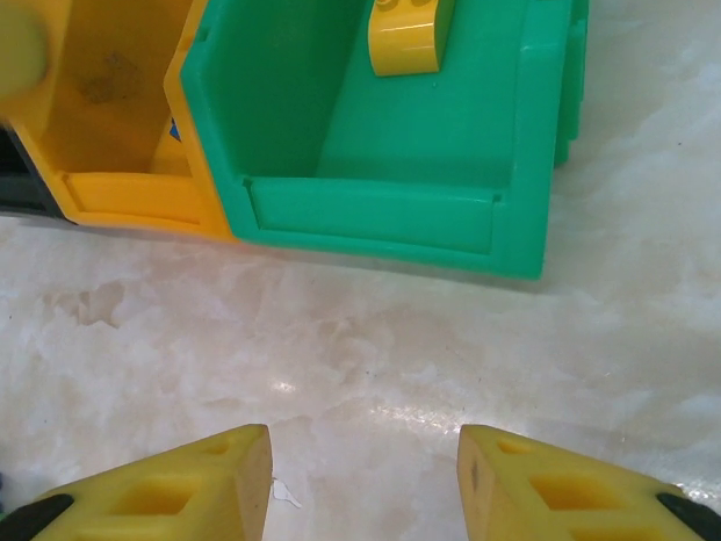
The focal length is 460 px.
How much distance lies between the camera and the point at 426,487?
0.159 metres

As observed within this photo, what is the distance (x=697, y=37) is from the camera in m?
0.167

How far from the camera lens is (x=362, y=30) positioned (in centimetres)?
23.4

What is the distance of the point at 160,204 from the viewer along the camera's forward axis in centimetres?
20.6

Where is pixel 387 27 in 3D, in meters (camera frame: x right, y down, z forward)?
(0.012, -0.108, 0.203)

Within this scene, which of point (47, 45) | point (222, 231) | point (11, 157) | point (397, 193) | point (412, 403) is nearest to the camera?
point (397, 193)

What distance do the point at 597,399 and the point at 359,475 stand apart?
0.088 meters

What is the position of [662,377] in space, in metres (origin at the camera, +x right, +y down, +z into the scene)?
(0.094, 0.033, 0.140)

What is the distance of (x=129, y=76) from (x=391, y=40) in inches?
6.02

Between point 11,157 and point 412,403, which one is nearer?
point 412,403

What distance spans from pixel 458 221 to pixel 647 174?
0.248ft

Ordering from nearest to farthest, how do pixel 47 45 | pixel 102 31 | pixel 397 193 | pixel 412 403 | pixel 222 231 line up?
pixel 397 193 < pixel 412 403 < pixel 222 231 < pixel 47 45 < pixel 102 31

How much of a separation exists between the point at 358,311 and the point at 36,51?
195 mm

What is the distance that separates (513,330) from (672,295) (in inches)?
2.01

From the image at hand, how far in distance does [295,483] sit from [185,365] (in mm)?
83

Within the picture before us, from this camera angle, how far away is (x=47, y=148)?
22.5 centimetres

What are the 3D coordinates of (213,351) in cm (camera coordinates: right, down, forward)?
(-7.1, 3.9, 21.8)

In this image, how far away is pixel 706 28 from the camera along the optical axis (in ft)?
0.546

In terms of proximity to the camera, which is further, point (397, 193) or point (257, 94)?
point (257, 94)

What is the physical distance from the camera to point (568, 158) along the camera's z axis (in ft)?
0.567

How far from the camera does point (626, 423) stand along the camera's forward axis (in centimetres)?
14.0

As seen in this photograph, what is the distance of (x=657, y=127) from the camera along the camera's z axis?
0.163 metres
